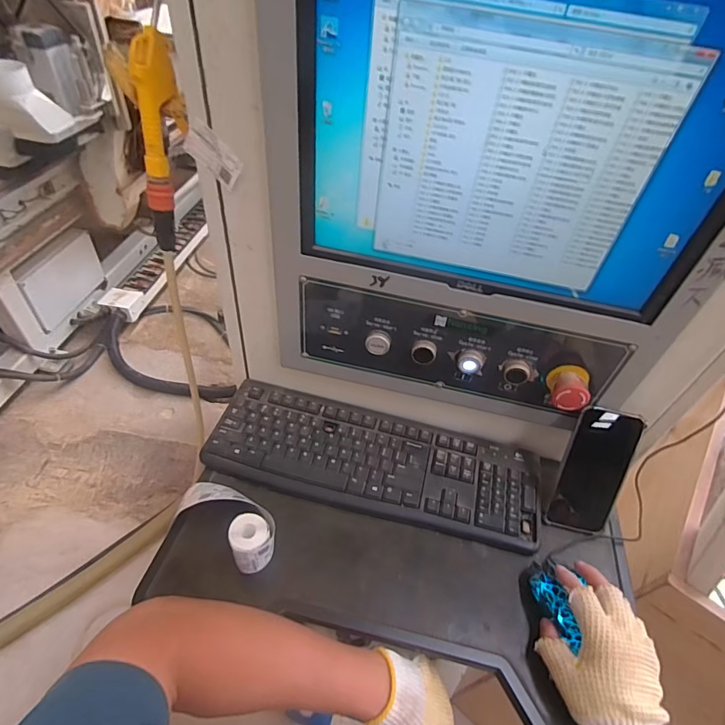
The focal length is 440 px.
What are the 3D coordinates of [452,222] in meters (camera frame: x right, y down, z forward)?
(0.086, -0.132, 0.428)

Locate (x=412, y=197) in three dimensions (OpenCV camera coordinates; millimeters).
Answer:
(47, -152, 420)

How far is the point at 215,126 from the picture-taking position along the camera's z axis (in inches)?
16.99

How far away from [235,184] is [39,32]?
1.567m

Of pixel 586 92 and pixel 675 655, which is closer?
pixel 586 92

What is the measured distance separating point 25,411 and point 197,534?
1.788 m

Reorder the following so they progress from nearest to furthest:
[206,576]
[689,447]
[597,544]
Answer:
[206,576], [597,544], [689,447]

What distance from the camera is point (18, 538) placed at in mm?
1425

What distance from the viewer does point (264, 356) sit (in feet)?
2.037

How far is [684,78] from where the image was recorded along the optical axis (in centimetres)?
31.9

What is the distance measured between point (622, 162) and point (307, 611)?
0.513 m

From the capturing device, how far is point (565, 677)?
39.6 centimetres

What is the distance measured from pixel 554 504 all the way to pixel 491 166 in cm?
49.1

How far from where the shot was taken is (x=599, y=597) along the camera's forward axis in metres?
0.428

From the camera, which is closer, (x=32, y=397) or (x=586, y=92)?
(x=586, y=92)

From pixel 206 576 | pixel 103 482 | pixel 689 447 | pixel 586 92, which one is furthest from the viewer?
pixel 103 482

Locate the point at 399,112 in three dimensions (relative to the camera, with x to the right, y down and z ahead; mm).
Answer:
(31, -205, 377)

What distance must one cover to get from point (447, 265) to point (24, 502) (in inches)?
69.32

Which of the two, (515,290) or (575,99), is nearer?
(575,99)

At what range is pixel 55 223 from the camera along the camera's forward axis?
193.4cm

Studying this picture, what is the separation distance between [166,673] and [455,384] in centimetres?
41.1

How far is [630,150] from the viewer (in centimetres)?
35.5

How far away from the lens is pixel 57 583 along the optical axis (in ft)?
4.352
